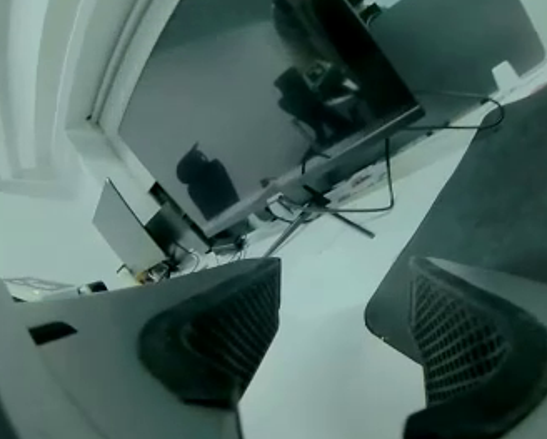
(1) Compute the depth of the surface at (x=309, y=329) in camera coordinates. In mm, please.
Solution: Around 332 mm.
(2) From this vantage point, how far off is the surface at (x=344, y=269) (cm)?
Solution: It's 36.1 cm away.
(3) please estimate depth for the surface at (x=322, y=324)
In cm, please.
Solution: It's roughly 31.8 cm from the lens.
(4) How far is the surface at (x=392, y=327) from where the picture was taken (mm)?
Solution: Estimated at 233 mm.
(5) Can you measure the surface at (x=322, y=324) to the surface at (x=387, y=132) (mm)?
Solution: Close to 261 mm.
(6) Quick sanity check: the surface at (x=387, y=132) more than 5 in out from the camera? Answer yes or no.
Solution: Yes
